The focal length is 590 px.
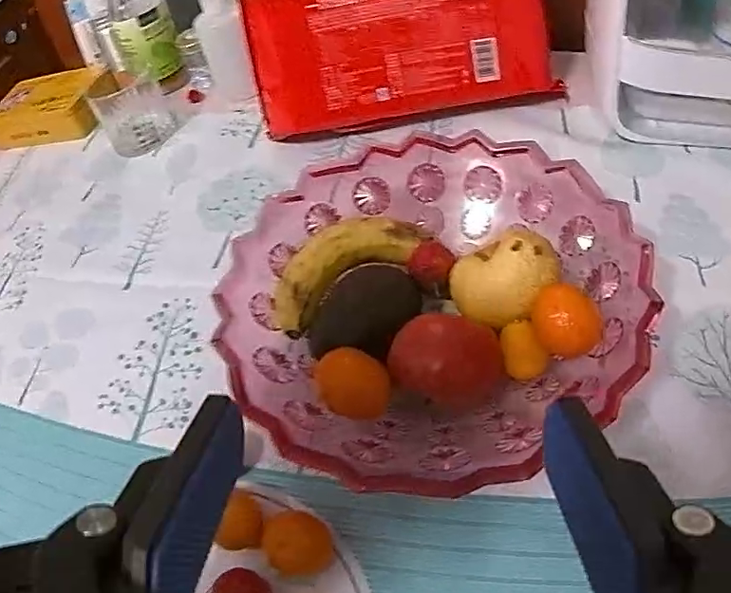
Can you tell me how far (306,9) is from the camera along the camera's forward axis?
0.468 m

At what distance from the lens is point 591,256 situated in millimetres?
368

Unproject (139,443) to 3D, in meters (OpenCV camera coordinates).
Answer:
(-0.163, 0.107, 0.386)

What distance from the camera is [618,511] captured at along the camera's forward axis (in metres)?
0.080

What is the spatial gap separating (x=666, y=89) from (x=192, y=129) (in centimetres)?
48.9

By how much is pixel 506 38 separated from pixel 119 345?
43.6cm

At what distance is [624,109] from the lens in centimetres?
46.7

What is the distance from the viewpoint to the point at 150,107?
585mm

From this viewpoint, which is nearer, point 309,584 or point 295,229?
point 309,584

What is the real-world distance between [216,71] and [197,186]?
0.157 meters

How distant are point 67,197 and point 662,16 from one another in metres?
0.614

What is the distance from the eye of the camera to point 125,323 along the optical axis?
17.99 inches

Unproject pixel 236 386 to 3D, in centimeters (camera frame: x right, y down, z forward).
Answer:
(-7.3, 5.2, 32.1)

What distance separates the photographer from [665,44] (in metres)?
0.390

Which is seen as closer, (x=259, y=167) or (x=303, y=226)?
(x=303, y=226)

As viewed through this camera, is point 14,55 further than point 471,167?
Yes

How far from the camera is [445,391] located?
32.2 centimetres
